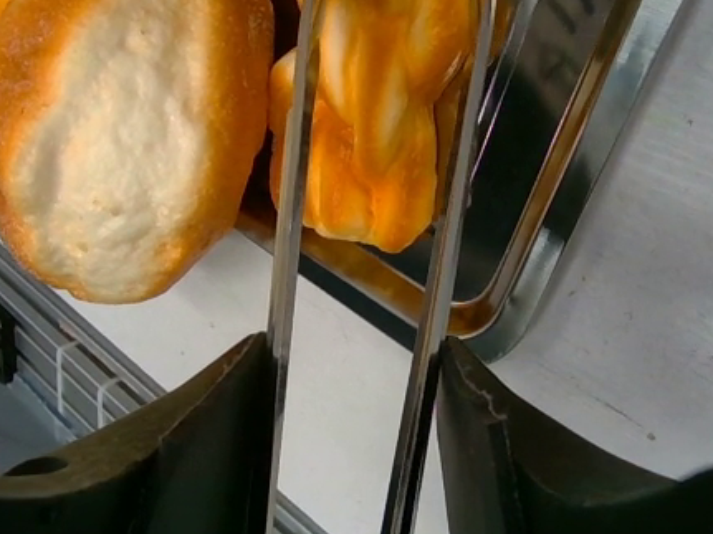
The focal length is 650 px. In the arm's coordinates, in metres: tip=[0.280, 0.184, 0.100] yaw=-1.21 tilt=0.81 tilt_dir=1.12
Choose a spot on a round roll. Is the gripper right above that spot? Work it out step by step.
Round roll: at (123, 103)
Spot straight below the gripper: (508, 263)
Offset right in the image ≈ -0.096 m
Offset up in the image ≈ 0.050 m
Image right, in the arm's axes = (cos(yaw), sin(yaw)) = (cos(-1.21), sin(-1.21)) = (0.353, -0.936)
Image up, in the arm's axes = (-sin(yaw), cos(yaw)) = (0.936, 0.353)
Move = offset right × image right + offset up × image up = -0.096 × (0.353, -0.936) + 0.050 × (0.936, 0.353) = (0.013, 0.108) m
New position = tip + move = (0.280, 0.184) + (0.013, 0.108) = (0.293, 0.292) m
Length of the move = √(0.013² + 0.108²) = 0.109 m
Lined up (within 0.02 m)? 0.109 ≥ 0.02, so no
